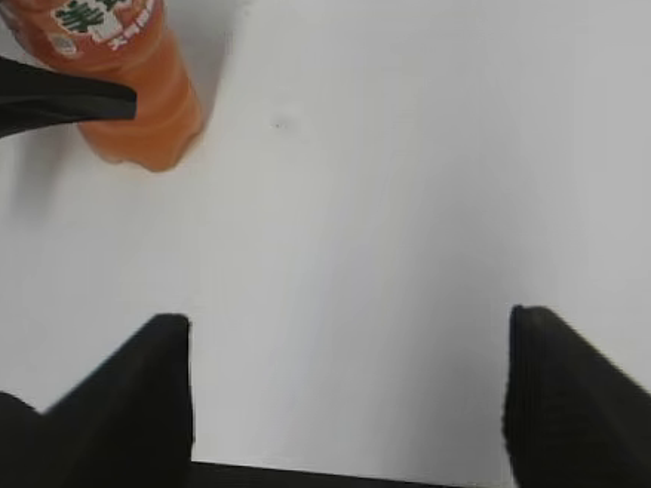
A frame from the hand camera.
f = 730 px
**Question:** What's the depth of the bottle near 106,34 in this frame? Use a full sentence.
**Answer:** The camera is separated from the bottle near 106,34 by 0.301 metres.

**Question:** Camera distance of the surface at 86,294? Use a full sentence.
**Answer:** As far as I can tell, the surface at 86,294 is 0.390 metres from the camera.

**Question:** From where this photo was taken, how far away is the surface at 321,281? Use a full sentence.
**Answer:** The photo places the surface at 321,281 at a depth of 0.391 metres.

**Question:** So which is further, the surface at 33,398 or the surface at 235,11? Use a full sentence.
**Answer:** In terms of distance to the camera, between the surface at 33,398 and the surface at 235,11 the larger belongs to the surface at 235,11.

**Question:** Looking at this photo, is the surface at 178,384 or the surface at 297,106 farther from where the picture was taken? Use a full sentence.
**Answer:** Looking at the surface at 178,384 and the surface at 297,106, the one further back is the surface at 297,106.

